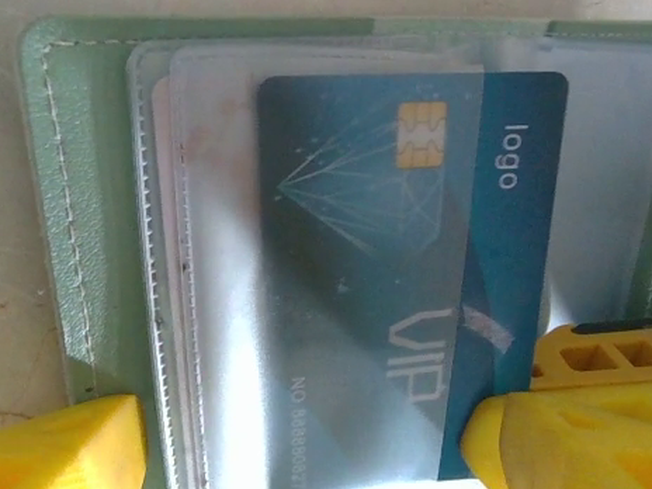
Prompt: Tell me the distance from the viewpoint to the card holder at (x=73, y=229).
Response: 7.8 centimeters

Prompt: What's the length of the vector from the card holder at (x=73, y=229) to the blue card at (x=367, y=242)?
Response: 4.5 centimeters

Prompt: What distance separates the blue card at (x=367, y=242) from the camera?
Response: 9.2 centimeters

Prompt: Need depth of the spot at pixel (x=644, y=56) from the camera.
Response: 11.1 centimeters

Prompt: Quick one: depth of the spot at pixel (x=259, y=200)?
Response: 8.4 centimeters

Prompt: I want to know how far the spot at pixel (x=7, y=259) is from the camera.
Response: 8.0 centimeters

